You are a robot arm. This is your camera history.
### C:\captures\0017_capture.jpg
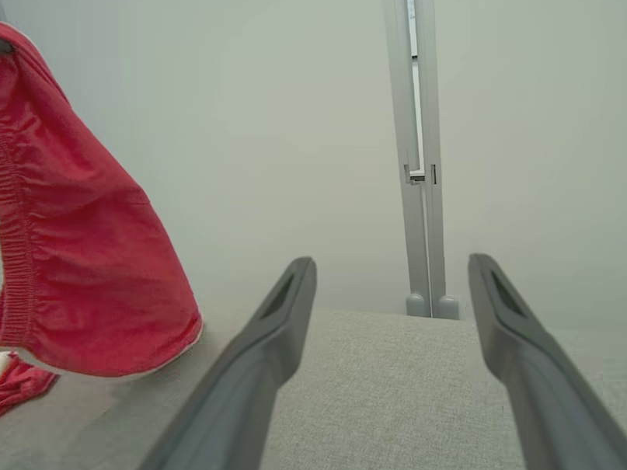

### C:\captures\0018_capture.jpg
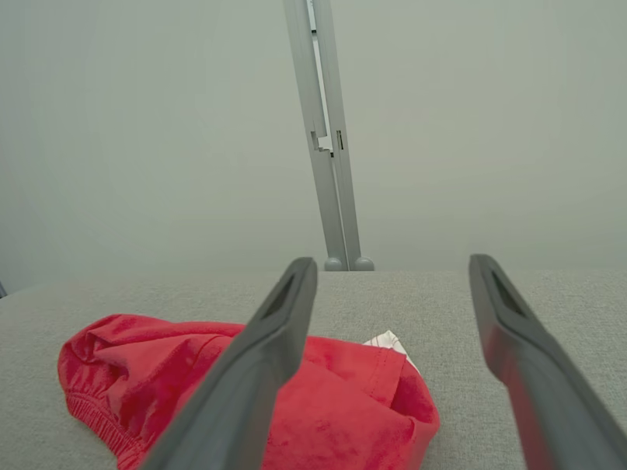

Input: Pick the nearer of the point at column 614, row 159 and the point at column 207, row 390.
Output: The point at column 207, row 390 is the nearer one.
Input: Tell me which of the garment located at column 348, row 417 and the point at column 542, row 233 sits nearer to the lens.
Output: The garment located at column 348, row 417 is in front.
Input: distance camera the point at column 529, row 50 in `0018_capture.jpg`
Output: Looks like 559mm.
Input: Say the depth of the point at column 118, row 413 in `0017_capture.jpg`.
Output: About 383mm.
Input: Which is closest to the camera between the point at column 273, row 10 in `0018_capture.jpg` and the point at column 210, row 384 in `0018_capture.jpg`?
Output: The point at column 210, row 384 in `0018_capture.jpg` is in front.
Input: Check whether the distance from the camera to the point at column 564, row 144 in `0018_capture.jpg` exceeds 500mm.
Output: Yes
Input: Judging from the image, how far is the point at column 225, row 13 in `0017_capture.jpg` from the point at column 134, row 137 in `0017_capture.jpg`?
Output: My estimate is 391mm.
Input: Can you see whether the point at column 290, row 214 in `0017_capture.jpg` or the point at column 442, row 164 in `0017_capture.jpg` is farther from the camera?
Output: The point at column 290, row 214 in `0017_capture.jpg` is the more distant one.
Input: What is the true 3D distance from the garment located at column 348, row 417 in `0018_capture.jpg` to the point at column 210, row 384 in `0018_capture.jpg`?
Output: About 144mm apart.
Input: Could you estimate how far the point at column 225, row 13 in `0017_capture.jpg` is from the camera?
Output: Estimated at 764mm.
